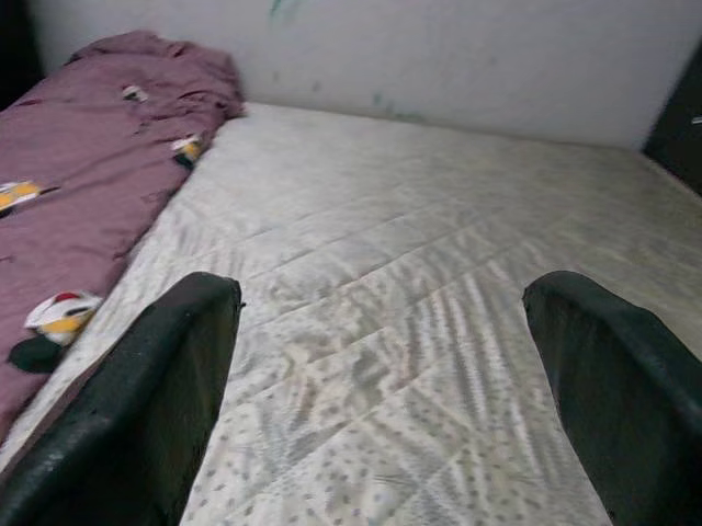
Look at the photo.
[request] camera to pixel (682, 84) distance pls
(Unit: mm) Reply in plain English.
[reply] Pixel (682, 84) appears at a camera distance of 1232mm.
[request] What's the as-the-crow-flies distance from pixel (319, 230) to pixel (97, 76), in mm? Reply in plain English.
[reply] As the crow flies, pixel (319, 230) to pixel (97, 76) is 733mm.
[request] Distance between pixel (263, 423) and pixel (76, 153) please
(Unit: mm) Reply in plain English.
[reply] The direct distance between pixel (263, 423) and pixel (76, 153) works out to 686mm.
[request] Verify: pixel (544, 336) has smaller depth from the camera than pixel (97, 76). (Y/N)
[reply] Y
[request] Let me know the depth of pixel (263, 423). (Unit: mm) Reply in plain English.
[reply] The distance between the camera and pixel (263, 423) comes out to 471mm.
